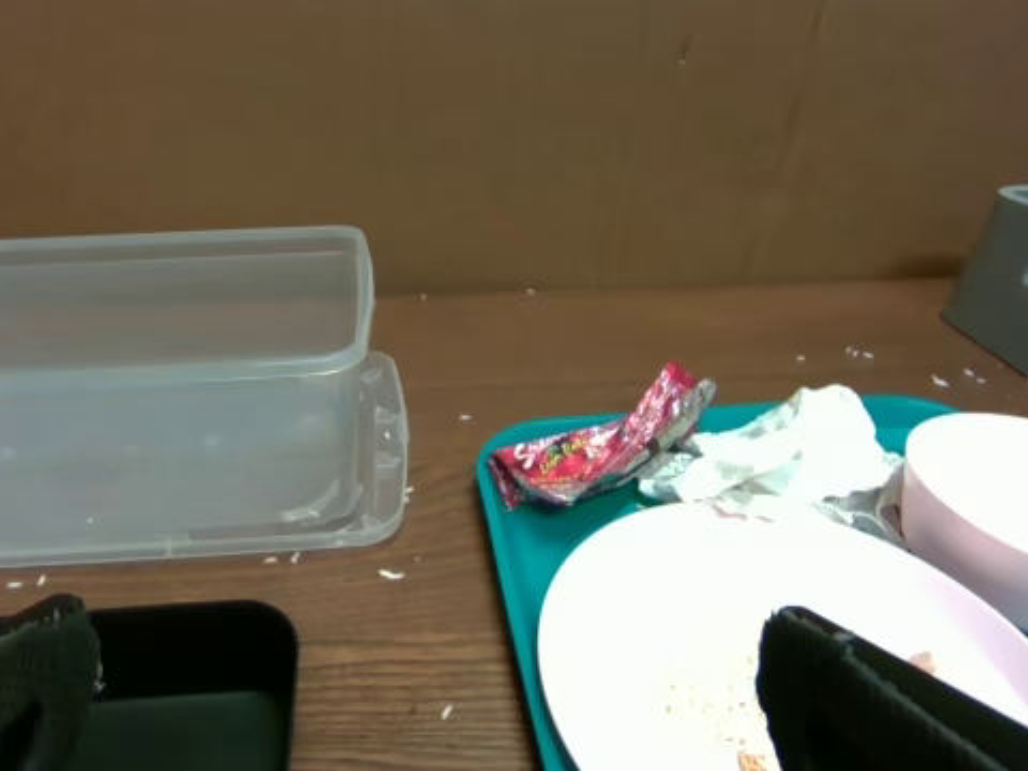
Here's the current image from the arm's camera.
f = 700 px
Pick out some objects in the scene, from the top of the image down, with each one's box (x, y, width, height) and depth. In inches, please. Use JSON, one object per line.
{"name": "pink foil wrapper", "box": [488, 362, 227, 148], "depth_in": 14.3}
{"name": "crumpled white tissue", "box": [638, 386, 266, 160], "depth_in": 13.9}

